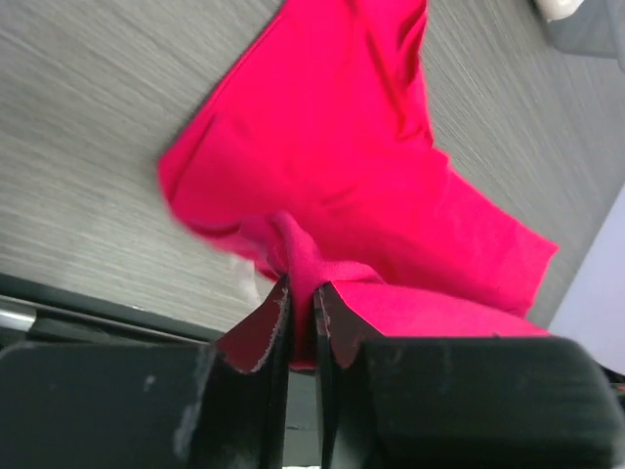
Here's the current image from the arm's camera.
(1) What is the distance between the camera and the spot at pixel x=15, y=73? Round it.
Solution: Its depth is about 19 cm.
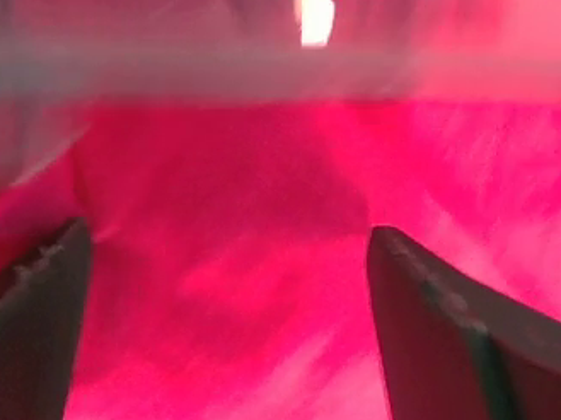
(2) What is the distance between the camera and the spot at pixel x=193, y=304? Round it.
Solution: Its depth is about 16 cm.
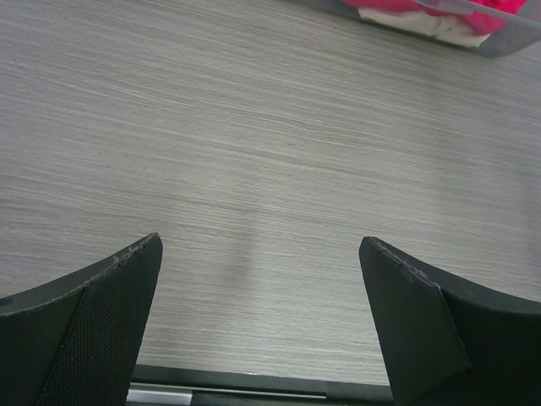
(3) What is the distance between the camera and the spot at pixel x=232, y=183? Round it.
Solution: Its depth is about 36 cm.
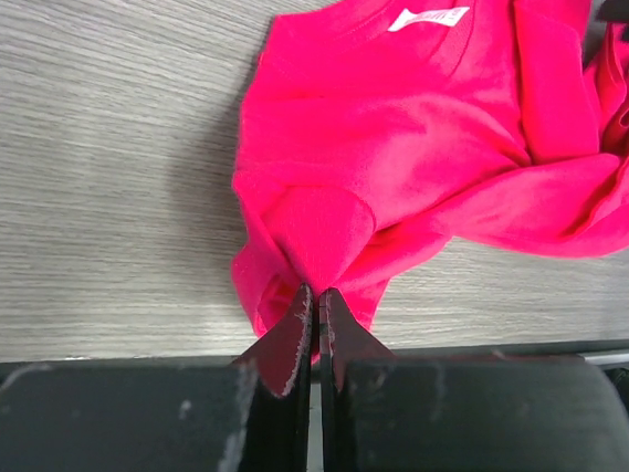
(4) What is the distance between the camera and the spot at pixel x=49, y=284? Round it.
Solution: Its depth is about 20 cm.
